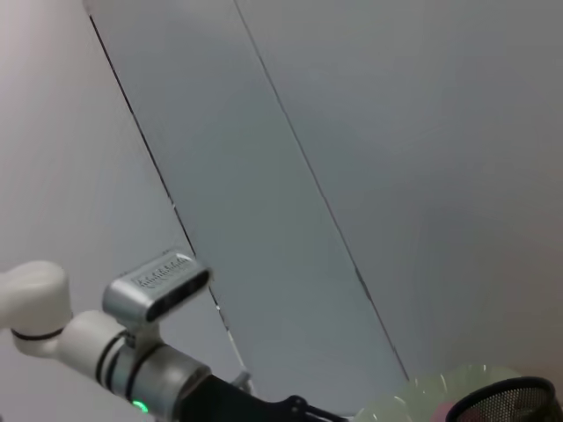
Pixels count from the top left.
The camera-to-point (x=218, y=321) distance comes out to one hundred four centimetres.
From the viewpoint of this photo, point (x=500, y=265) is fifty-eight centimetres away.
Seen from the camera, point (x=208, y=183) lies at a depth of ninety-four centimetres.
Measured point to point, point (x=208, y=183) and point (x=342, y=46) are forty centimetres apart.
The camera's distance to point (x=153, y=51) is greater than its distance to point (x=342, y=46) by thirty centimetres.
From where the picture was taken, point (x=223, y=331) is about one hundred four centimetres away.
